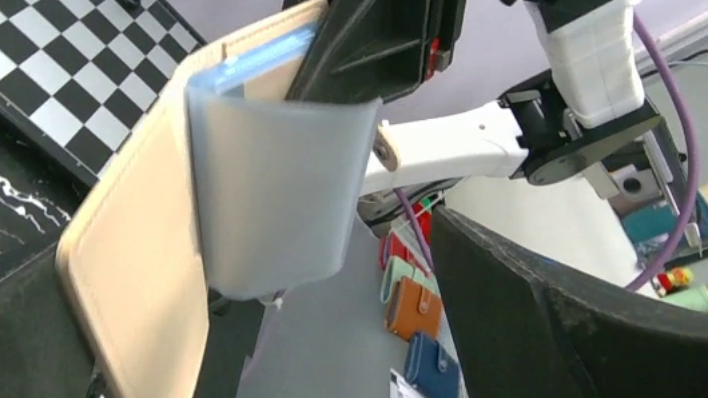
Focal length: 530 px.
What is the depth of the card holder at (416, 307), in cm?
73.7
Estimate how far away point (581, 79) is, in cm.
41.3
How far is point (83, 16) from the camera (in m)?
0.530
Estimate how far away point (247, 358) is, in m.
0.499
